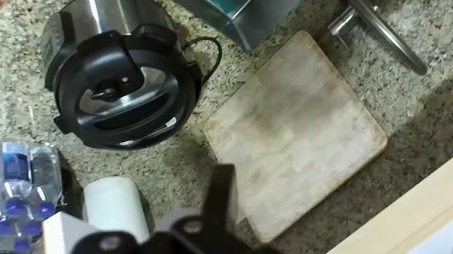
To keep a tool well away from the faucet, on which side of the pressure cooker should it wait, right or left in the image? left
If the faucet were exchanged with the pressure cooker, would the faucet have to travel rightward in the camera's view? no
